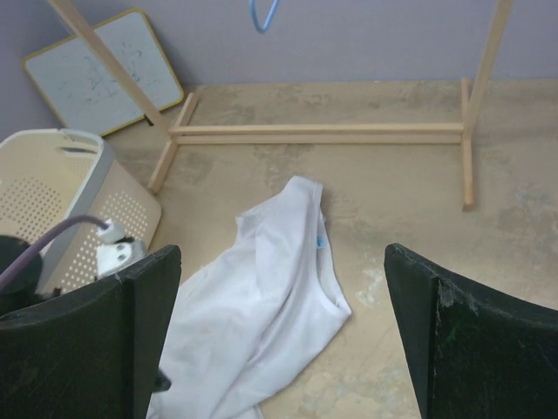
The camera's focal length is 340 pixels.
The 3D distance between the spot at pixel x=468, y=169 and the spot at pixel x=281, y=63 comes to 45 cm.
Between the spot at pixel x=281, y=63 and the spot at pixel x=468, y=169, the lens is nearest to the spot at pixel x=468, y=169.
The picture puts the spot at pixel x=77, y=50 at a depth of 76 cm.
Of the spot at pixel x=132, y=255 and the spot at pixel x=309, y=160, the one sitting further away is the spot at pixel x=309, y=160.
